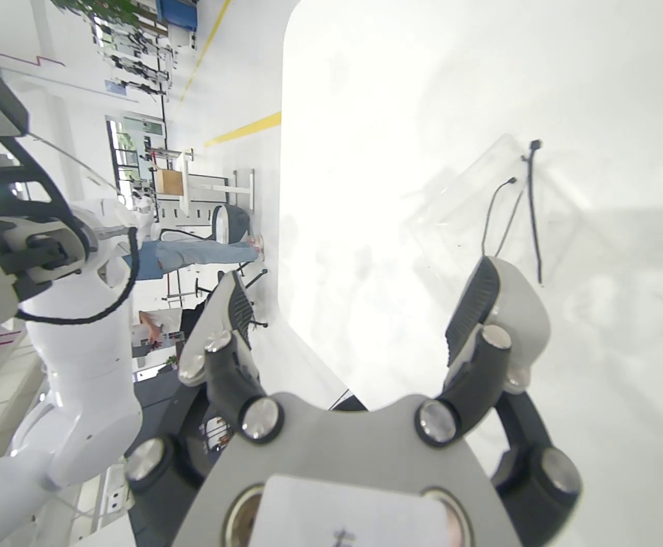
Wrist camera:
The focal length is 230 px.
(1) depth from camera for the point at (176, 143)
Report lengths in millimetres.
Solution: 5572 mm from the camera.
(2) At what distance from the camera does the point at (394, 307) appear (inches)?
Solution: 10.3 in, roughly.
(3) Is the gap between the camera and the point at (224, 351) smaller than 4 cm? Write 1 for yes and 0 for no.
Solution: 0
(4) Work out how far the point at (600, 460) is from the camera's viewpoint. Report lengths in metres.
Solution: Roughly 0.145 m from the viewpoint.
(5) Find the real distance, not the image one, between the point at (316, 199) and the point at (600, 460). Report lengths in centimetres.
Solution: Roughly 38.4 cm in a straight line.
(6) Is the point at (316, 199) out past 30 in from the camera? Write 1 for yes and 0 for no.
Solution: 0
